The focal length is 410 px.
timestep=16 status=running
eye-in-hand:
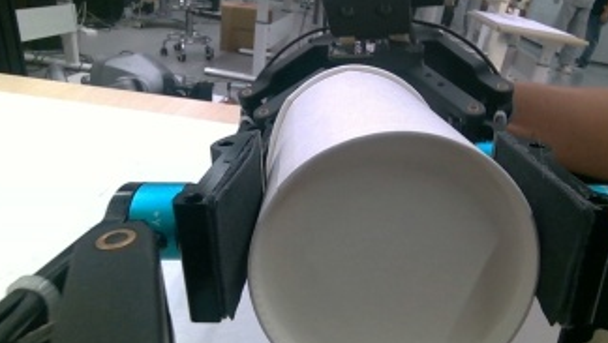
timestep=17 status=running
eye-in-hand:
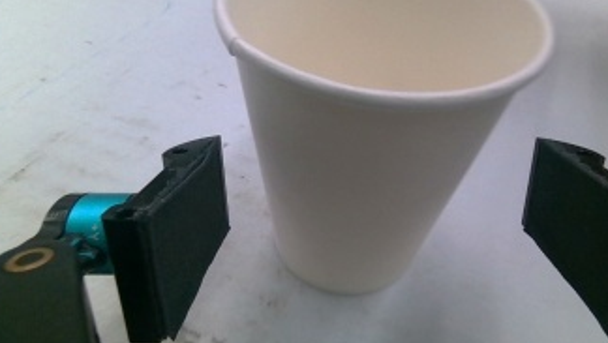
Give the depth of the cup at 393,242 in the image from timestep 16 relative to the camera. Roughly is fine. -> roughly 8 centimeters
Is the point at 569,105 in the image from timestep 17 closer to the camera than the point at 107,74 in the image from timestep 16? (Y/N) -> Y
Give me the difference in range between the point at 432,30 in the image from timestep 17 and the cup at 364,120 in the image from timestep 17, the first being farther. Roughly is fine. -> roughly 4 centimeters
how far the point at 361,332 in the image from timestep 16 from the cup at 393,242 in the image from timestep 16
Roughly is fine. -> roughly 2 centimeters
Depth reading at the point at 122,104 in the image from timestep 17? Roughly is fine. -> roughly 20 centimeters
